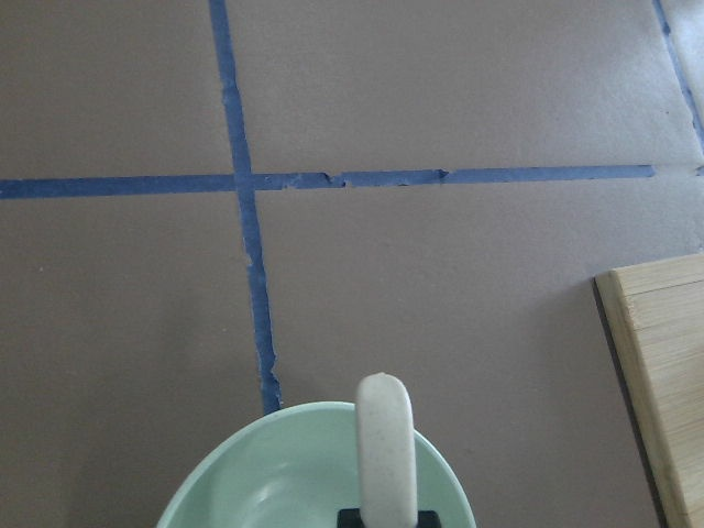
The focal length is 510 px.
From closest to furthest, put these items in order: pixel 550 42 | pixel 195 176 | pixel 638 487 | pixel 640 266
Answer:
pixel 195 176 < pixel 638 487 < pixel 640 266 < pixel 550 42

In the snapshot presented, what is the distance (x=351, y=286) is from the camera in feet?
0.946

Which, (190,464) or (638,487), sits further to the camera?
(638,487)

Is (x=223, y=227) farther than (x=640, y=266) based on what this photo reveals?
No

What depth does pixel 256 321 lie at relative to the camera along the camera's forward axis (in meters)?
0.265

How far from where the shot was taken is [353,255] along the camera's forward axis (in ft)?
0.962

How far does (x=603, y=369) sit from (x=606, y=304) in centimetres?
4.3

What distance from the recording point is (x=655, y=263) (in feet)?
1.154

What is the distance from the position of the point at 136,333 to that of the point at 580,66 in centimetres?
37.4

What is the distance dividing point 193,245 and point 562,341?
23.4 cm

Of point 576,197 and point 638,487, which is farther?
point 576,197

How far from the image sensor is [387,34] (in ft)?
1.124

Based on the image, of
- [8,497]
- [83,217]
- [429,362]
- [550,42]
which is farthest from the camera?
[550,42]

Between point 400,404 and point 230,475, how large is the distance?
10.7 centimetres

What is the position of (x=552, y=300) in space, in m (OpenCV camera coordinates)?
(0.131, 0.022, 0.334)

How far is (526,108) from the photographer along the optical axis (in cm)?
36.9

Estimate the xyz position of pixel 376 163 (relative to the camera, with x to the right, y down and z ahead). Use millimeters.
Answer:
(15, -64, 314)

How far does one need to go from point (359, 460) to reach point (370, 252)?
17.1 cm

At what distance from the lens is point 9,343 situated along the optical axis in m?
0.225

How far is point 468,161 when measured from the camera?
1.112 ft

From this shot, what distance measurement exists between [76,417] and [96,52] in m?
0.187

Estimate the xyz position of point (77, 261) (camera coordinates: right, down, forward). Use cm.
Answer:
(-13.1, -0.3, 24.3)

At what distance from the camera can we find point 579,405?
320 millimetres
